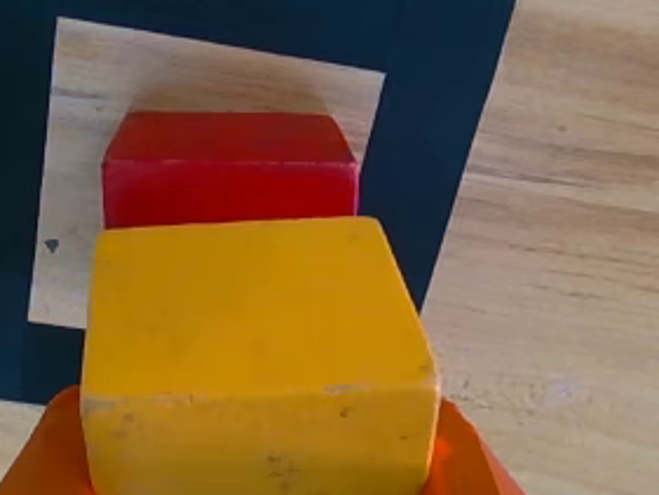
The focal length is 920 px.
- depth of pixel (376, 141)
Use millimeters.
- 186 mm.
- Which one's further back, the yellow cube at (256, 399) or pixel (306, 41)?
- Pixel (306, 41).
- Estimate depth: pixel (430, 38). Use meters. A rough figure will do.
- 0.18 m.
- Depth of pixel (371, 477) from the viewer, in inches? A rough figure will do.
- 5 in.
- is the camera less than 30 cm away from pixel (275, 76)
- Yes.
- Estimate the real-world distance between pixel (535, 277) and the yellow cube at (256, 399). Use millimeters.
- 104 mm.
